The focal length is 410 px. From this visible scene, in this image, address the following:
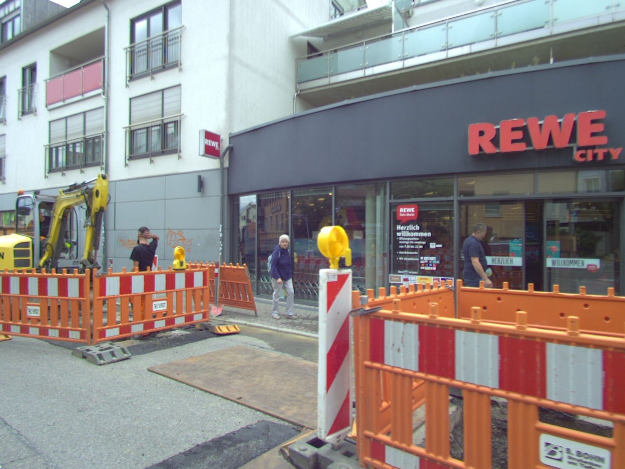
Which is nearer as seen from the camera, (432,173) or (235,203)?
(432,173)

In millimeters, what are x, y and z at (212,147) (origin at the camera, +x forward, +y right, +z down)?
(11489, -2898, -2423)

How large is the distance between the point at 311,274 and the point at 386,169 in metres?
4.59

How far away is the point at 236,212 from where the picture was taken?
12.0 meters

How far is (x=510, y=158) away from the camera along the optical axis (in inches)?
293

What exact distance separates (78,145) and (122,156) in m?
3.17

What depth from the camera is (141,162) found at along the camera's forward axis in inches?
535

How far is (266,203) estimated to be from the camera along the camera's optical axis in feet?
55.8

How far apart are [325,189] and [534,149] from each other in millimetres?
4131

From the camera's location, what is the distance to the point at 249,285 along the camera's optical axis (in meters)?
7.92

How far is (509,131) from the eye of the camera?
730 cm

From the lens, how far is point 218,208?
465 inches

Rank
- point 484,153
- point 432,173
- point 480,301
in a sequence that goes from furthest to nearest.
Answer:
point 432,173 > point 484,153 > point 480,301

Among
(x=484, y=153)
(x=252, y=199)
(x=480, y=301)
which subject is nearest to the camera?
(x=480, y=301)

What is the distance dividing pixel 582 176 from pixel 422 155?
8.98 ft

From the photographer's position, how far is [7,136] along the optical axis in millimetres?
18257

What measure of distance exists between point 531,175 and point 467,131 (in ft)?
4.80

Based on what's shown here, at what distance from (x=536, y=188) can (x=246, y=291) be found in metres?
5.54

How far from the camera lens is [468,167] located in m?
7.66

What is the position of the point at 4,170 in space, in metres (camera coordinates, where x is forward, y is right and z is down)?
(18.32, -14.75, -2.96)

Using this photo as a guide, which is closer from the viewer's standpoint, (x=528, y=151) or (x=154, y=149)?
(x=528, y=151)

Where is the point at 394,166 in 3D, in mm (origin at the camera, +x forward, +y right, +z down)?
(8290, 1623, -1321)
